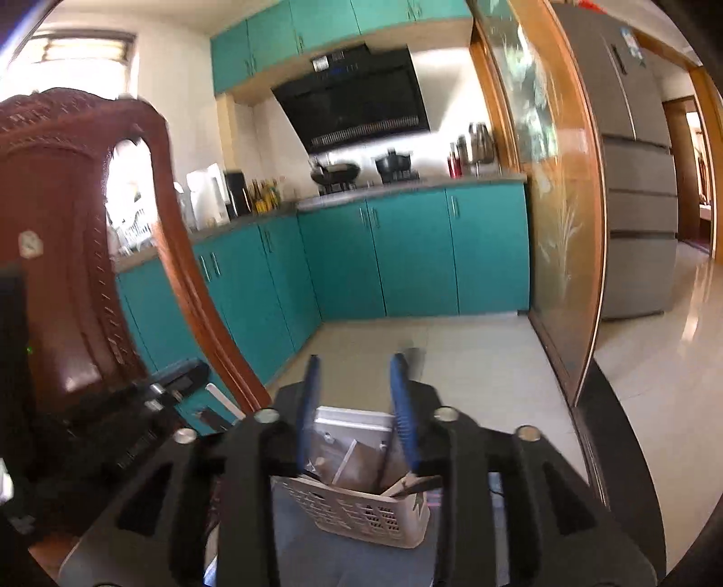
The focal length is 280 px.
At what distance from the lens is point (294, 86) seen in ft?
4.457

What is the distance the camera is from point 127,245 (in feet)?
2.818

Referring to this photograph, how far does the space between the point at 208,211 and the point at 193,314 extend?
35.35 inches

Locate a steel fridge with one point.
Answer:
[633,180]

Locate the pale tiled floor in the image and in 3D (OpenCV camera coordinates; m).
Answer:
(475, 352), at (0.557, 0.286, 1.225)

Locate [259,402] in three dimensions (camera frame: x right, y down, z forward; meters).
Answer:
(-0.134, 0.148, 0.340)

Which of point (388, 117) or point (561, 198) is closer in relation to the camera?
point (561, 198)

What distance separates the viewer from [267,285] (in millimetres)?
1256

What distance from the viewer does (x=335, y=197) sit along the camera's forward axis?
4.729 feet

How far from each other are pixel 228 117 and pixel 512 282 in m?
2.071

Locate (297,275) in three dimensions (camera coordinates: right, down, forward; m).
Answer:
(-0.336, -0.098, 1.507)

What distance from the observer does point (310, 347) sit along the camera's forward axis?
5.146 ft

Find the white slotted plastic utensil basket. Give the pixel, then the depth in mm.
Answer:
(357,510), 189 mm

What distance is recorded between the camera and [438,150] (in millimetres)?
1617

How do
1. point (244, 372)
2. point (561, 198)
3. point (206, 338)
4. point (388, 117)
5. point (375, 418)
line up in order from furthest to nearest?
point (388, 117) → point (561, 198) → point (244, 372) → point (206, 338) → point (375, 418)

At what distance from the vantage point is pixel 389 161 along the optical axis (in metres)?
1.498

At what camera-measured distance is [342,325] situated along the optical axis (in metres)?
1.753

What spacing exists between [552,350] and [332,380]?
102.1 cm

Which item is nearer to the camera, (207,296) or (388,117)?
(207,296)

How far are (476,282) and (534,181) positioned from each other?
62.4cm
